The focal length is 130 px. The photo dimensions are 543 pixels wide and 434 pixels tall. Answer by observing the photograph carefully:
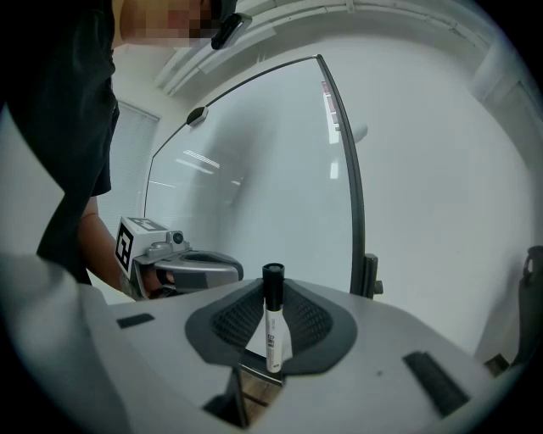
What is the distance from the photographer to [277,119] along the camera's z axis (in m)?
0.271

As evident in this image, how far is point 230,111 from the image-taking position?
349mm

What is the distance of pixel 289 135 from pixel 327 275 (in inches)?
11.71

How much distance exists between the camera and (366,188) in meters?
0.377

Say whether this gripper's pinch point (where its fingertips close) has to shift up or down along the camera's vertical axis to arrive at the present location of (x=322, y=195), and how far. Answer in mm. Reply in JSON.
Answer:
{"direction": "up", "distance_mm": 91}

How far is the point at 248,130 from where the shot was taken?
30.8cm

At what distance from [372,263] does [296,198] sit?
0.173m

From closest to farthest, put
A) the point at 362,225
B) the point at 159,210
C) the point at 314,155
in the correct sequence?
1. the point at 362,225
2. the point at 314,155
3. the point at 159,210

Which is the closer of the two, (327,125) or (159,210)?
(327,125)

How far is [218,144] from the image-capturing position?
35.7cm

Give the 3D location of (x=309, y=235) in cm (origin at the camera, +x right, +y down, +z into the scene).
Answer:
(6.7, 3.5, 23.0)

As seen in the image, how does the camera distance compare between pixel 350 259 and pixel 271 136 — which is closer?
pixel 350 259

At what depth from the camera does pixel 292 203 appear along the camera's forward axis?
0.812 feet

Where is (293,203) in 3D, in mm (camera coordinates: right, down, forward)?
(41, -25, 246)

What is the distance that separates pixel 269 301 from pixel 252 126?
380 mm

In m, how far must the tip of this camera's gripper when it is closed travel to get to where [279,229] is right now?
0.155

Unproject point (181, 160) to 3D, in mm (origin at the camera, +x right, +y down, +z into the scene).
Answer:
(-404, -247, 468)

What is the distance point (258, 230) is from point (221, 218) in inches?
4.83

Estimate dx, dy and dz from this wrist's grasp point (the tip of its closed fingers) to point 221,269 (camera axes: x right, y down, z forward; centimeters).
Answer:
(-5.2, 0.7, 2.8)

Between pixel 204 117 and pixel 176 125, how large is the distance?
1363mm

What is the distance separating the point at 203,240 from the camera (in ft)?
1.183

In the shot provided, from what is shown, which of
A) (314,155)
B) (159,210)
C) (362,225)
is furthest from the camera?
(159,210)

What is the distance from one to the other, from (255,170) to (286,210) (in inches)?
4.83

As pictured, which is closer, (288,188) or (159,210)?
(288,188)

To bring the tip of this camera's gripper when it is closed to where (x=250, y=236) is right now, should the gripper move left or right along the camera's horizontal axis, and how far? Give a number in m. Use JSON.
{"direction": "left", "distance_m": 0.043}

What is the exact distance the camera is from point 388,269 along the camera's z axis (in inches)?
12.66

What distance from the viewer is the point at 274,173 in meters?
0.268
